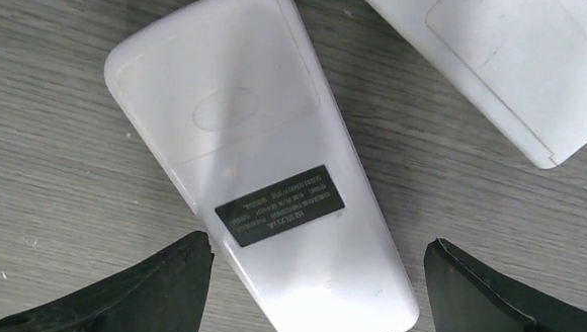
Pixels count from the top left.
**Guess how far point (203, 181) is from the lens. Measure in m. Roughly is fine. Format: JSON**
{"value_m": 0.13}

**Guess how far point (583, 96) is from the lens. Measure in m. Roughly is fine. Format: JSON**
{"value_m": 0.11}

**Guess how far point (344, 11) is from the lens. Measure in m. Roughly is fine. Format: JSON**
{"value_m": 0.12}

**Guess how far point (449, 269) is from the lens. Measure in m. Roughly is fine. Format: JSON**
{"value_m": 0.11}

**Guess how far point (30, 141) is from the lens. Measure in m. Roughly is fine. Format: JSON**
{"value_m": 0.15}

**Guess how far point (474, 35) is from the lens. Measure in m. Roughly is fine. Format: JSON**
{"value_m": 0.10}

